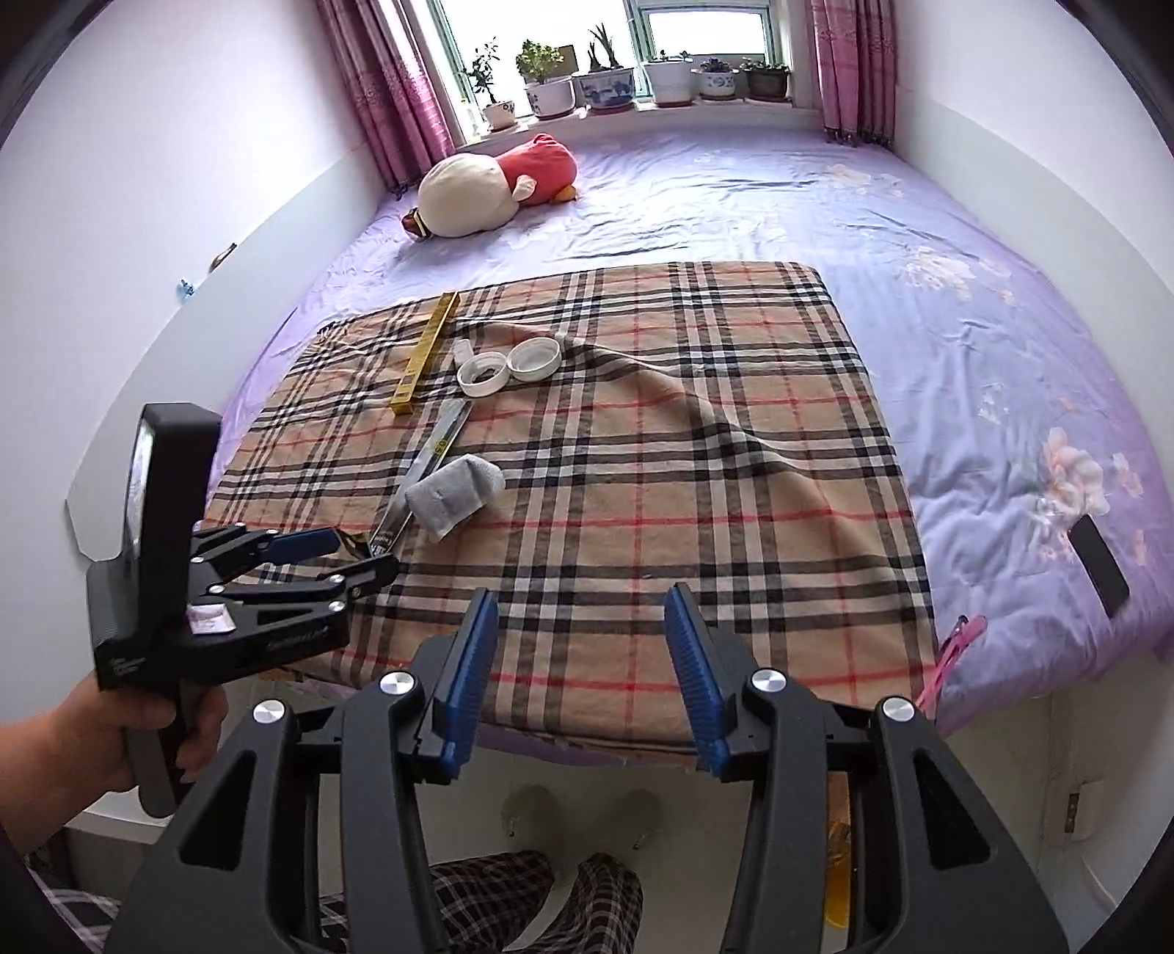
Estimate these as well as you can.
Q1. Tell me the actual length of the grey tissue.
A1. approximately 5.5cm

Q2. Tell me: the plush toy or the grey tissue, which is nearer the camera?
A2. the grey tissue

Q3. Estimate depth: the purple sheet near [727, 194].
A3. approximately 103.5cm

